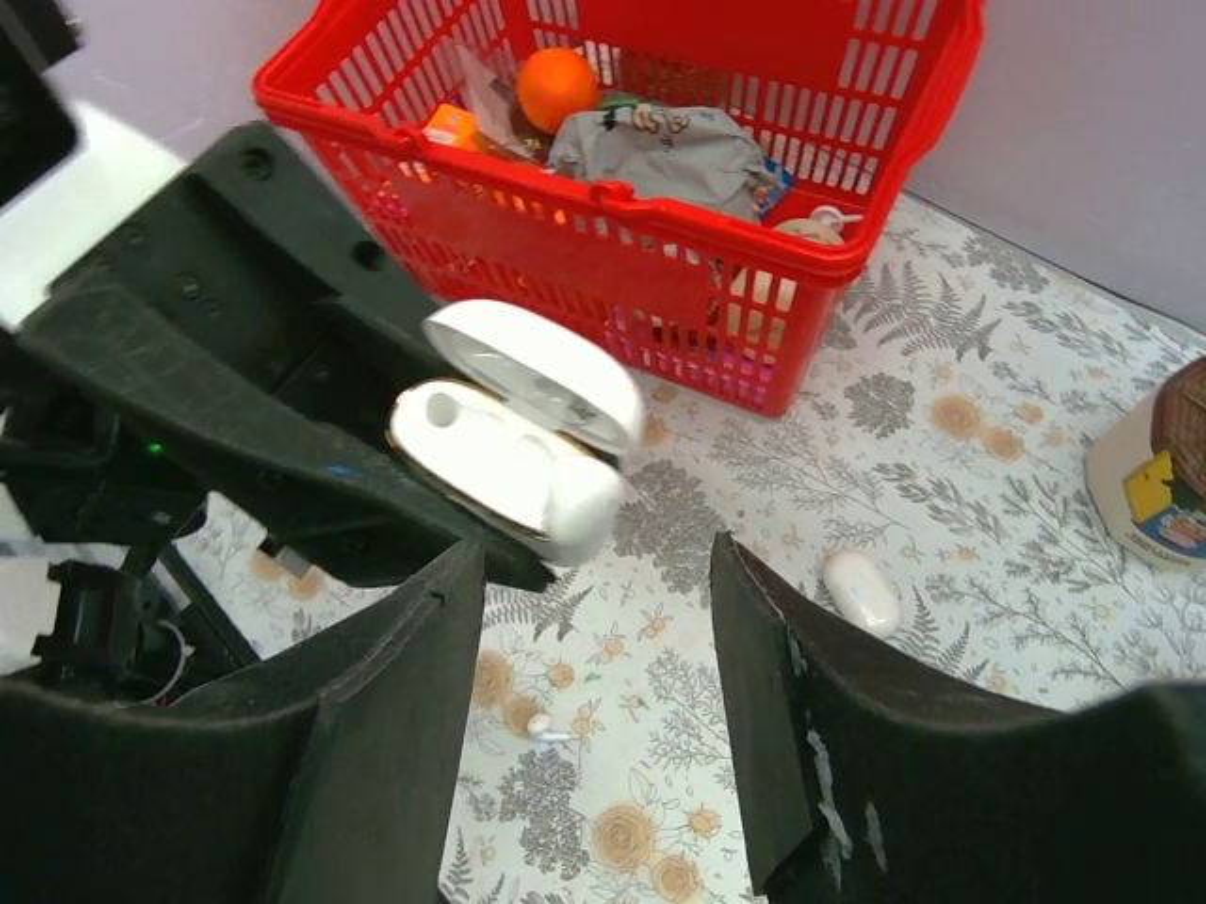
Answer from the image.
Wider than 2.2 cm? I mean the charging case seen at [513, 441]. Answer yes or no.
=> yes
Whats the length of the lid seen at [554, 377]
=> The longest visible dimension of the lid seen at [554, 377] is 5.0 cm.
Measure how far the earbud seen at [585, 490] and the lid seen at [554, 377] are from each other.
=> The segment joining the earbud seen at [585, 490] and the lid seen at [554, 377] has a length of 2.4 cm.
